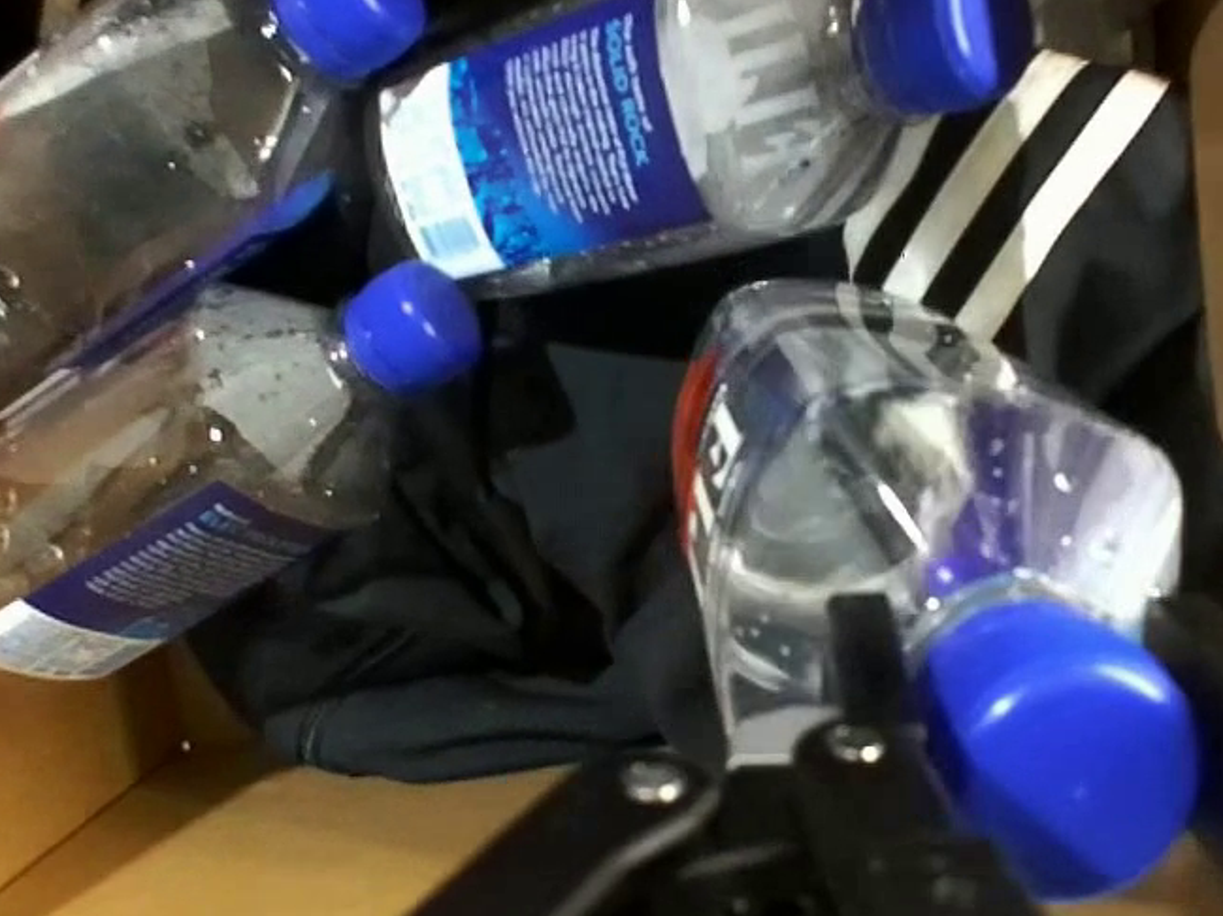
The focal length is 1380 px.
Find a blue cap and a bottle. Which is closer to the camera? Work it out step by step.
Blue cap: at (1058, 705), depth ≈ 14.4 cm
Bottle: at (138, 159), depth ≈ 33.0 cm
Comparison: 14.4 < 33.0
Closer to the camera: blue cap
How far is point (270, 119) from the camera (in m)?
0.333
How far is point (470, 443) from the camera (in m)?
0.405
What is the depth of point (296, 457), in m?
0.348
